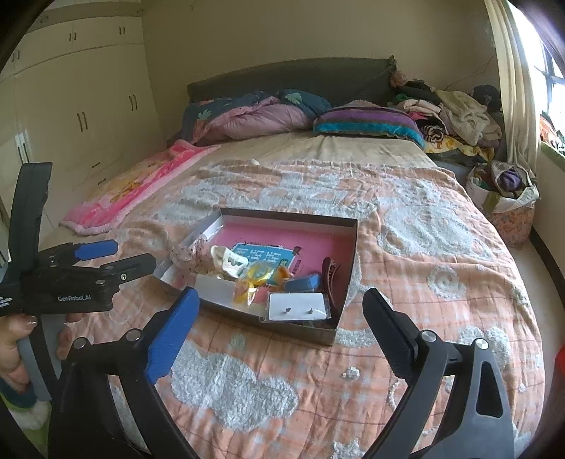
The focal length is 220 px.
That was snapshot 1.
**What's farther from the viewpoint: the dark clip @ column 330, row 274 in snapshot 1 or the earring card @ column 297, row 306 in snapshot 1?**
the dark clip

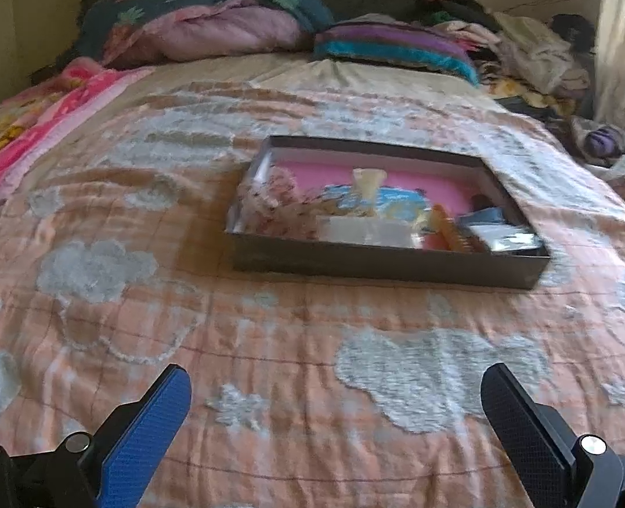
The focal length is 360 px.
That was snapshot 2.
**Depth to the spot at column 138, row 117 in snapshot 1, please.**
202.7 cm

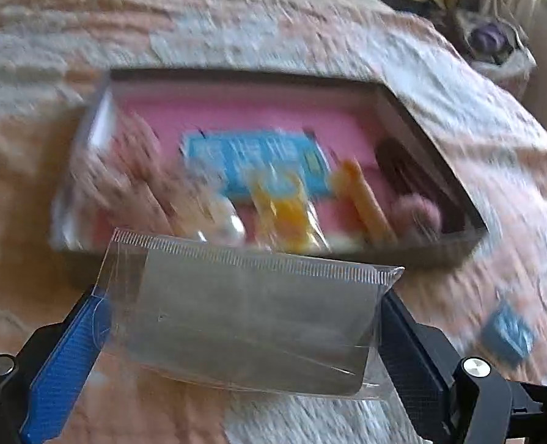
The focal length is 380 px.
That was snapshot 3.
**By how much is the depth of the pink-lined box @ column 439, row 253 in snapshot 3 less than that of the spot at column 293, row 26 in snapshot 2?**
92.2 cm

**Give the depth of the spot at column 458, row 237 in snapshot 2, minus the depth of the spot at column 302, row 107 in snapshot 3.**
-5.3 cm

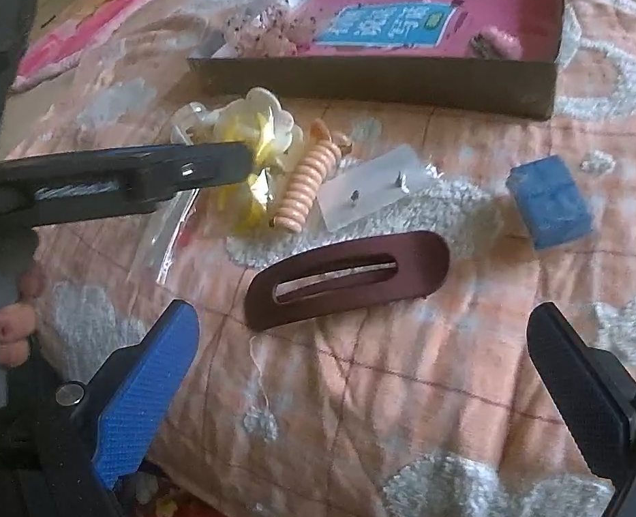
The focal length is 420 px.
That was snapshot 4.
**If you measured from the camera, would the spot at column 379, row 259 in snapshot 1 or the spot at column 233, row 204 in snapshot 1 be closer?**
the spot at column 379, row 259 in snapshot 1

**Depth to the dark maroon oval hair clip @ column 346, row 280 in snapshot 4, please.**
19.1 cm

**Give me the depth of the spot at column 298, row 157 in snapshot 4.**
24.5 cm

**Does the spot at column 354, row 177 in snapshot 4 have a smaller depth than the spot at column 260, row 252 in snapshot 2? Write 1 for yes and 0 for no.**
1

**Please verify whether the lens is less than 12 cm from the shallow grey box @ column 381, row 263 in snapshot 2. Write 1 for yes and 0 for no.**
0

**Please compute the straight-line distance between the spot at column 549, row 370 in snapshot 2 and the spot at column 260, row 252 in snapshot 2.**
26.4 cm

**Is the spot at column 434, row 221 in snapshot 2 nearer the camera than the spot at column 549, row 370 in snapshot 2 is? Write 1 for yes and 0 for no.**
0

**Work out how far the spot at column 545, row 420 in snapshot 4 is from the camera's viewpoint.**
14.6 cm

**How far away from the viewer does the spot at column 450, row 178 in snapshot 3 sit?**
30.1 cm

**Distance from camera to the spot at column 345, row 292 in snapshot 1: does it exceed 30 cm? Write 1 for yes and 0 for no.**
0

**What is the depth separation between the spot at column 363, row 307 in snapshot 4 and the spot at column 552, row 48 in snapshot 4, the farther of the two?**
5.5 cm

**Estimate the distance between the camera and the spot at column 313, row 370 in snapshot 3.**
10.3 cm

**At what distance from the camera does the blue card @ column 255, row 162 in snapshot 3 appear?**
30.8 cm

